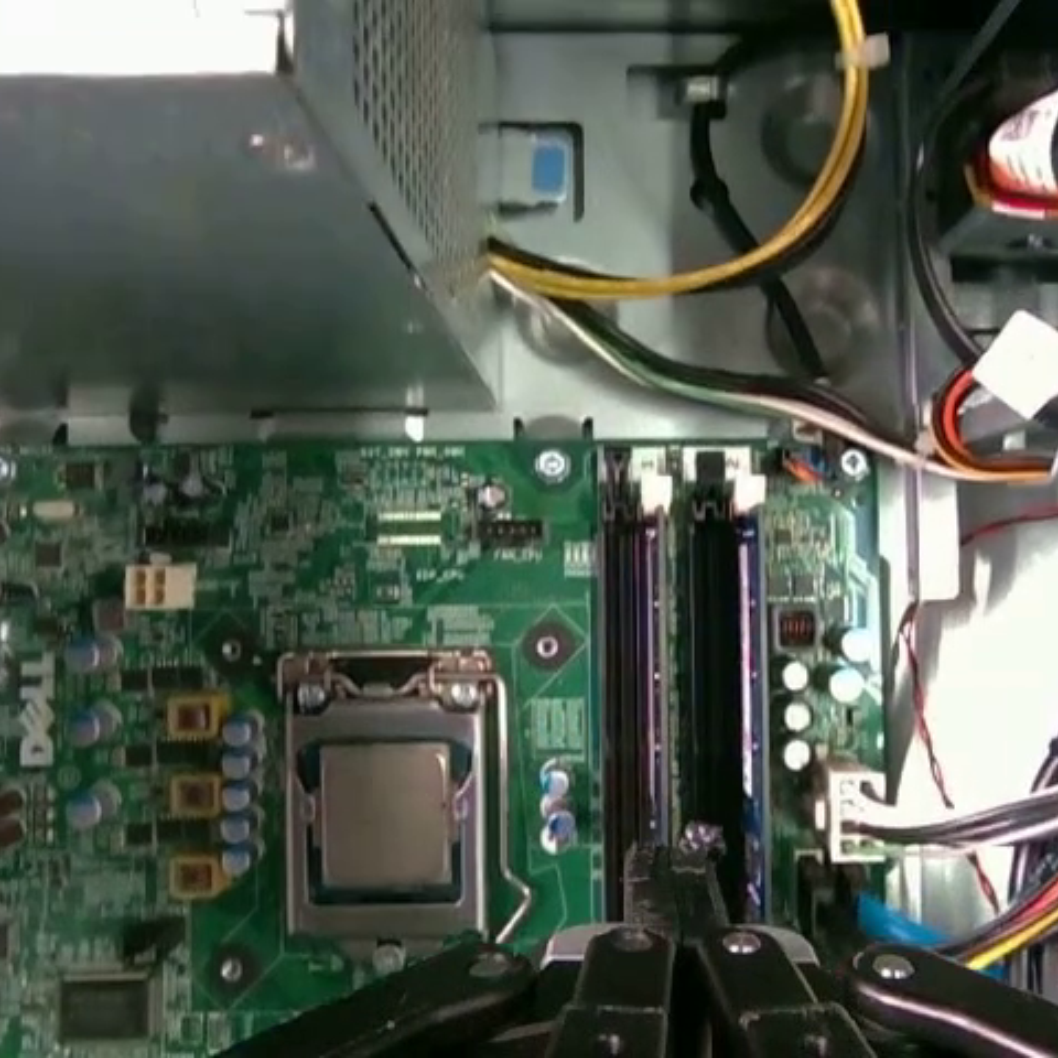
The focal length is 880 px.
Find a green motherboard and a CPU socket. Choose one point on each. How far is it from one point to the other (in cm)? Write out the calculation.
Green motherboard: at (181, 664), depth ~ 20.6 cm
CPU socket: at (389, 818), depth ~ 20.0 cm
Difference across the image ~ 6.2 cm
Depth difference = 20.6 - 20.0 = 0.6 cm
Total distance = sqrt(difference across the image**2 + depth difference**2) = sqrt(6.2**2 + 0.6**2) = 6.2 cm
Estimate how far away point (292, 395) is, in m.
0.20
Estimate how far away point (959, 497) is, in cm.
22.5
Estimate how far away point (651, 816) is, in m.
0.20
